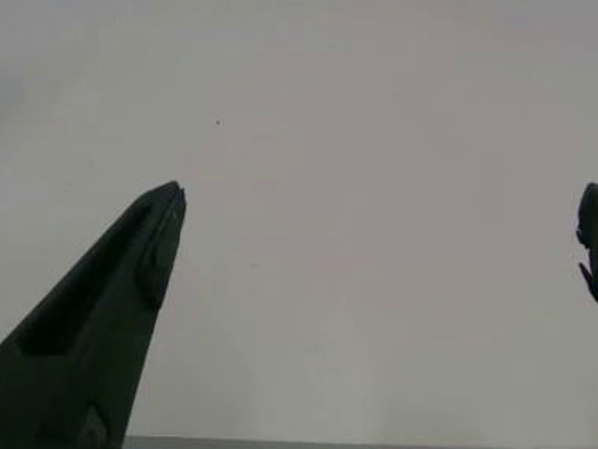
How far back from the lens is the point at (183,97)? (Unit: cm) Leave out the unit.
45.3
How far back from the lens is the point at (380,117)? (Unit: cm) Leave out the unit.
42.8
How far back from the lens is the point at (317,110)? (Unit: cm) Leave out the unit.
43.6
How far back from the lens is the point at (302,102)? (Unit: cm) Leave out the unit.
44.6
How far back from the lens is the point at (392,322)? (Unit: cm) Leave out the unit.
30.5
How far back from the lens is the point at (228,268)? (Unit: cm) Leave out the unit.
33.6
